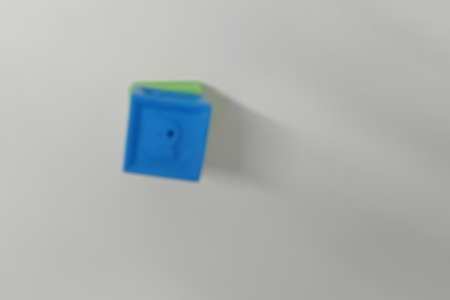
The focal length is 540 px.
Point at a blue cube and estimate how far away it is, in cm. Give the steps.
Location: (168, 133)
Opposite edges: (129, 128), (206, 138)
Size in the image = sqrt((206 - 129)^2 + (138 - 128)^2) = 78 px
Real size: about 5.2 cm
Depth = focal length * real size / size in the image = 540 * 5.2 / 78 = 36.0 cm
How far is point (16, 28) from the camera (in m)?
0.43
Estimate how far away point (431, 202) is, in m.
0.47
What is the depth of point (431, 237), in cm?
48.2
